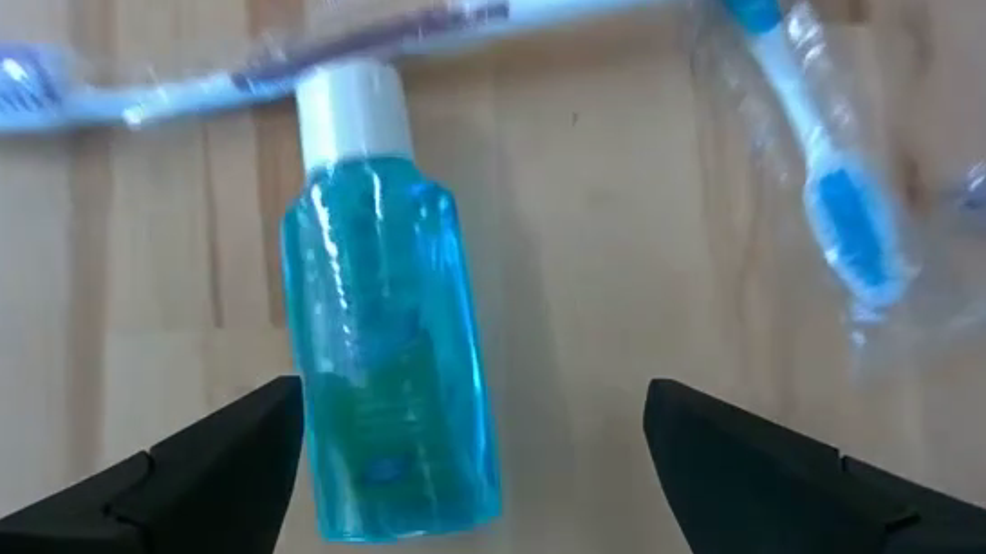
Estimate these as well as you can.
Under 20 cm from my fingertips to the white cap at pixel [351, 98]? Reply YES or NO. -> YES
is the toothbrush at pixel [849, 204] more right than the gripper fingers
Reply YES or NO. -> YES
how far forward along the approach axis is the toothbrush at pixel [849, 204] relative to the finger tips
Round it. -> About 1 in along the axis.
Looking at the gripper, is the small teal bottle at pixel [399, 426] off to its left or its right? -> Confirmed: left.
